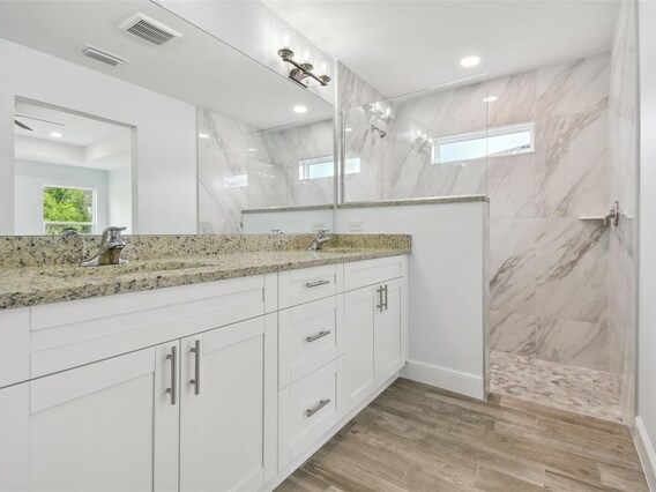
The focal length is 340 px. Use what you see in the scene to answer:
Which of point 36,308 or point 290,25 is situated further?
point 290,25

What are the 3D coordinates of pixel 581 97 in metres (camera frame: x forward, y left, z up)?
(2.61, -2.01, 1.17)

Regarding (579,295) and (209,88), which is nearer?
(209,88)

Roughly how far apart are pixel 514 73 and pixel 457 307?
7.16ft

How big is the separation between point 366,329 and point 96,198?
1.37 m

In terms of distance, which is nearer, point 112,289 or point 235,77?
point 112,289

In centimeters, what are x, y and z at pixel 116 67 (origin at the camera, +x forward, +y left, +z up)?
(142, 85, 72)

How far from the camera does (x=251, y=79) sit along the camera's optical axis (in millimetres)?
2052

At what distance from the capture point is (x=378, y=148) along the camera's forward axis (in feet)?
9.63

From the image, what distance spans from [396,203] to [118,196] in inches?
64.1

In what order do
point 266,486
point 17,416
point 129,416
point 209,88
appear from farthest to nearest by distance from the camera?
point 209,88 → point 266,486 → point 129,416 → point 17,416

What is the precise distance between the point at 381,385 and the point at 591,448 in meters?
1.03

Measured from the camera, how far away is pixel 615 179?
2146mm

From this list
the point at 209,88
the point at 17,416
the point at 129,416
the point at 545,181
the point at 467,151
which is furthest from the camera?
the point at 545,181

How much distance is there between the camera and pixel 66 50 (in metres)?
1.28

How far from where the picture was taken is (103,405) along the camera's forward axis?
2.70 ft

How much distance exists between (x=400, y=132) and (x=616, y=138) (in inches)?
56.3

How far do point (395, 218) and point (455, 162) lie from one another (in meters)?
0.56

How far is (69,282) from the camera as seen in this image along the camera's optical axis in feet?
2.72

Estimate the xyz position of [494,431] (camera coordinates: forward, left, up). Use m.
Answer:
(1.69, -0.85, -0.94)

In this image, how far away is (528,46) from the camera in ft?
8.13

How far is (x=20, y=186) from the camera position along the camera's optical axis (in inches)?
46.6

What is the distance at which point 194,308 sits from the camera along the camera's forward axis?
1007mm
